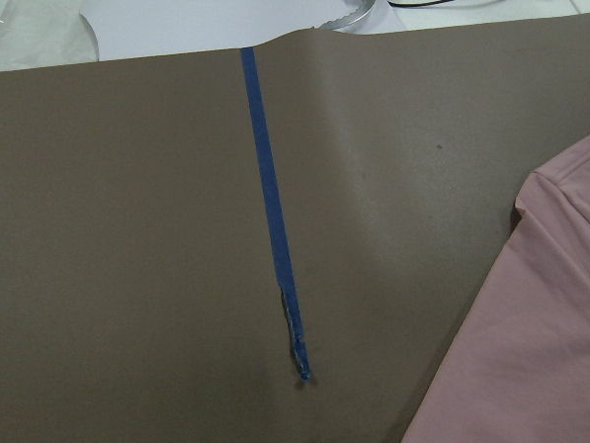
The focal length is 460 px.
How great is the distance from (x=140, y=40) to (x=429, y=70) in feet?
1.052

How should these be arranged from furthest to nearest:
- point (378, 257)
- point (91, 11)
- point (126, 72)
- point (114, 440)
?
1. point (91, 11)
2. point (126, 72)
3. point (378, 257)
4. point (114, 440)

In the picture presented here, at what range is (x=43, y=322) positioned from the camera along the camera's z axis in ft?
0.842

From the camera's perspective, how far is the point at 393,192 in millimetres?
301

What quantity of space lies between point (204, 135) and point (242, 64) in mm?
72

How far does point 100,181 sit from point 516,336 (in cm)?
27.1

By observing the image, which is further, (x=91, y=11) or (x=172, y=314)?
(x=91, y=11)

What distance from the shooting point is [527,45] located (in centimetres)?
36.9

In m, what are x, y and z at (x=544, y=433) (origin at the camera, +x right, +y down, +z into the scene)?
(0.128, 0.109, 0.233)

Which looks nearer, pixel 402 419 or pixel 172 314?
pixel 402 419

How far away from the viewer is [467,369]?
248 millimetres

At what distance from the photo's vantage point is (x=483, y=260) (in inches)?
11.01

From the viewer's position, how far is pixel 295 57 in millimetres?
355

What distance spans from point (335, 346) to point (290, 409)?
0.041 m

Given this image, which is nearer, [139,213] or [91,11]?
[139,213]

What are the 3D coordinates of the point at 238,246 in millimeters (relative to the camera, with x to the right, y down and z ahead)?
(-34, 15, 280)

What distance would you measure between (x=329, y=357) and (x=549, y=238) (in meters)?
0.157

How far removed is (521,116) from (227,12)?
0.350 m

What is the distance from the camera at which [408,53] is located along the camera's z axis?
1.190 ft

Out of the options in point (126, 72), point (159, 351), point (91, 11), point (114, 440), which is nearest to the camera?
point (114, 440)

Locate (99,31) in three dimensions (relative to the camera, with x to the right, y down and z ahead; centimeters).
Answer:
(-21.5, -21.0, 50.9)

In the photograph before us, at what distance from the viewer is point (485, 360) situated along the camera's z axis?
250 mm

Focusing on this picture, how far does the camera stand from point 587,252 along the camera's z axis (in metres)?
0.282
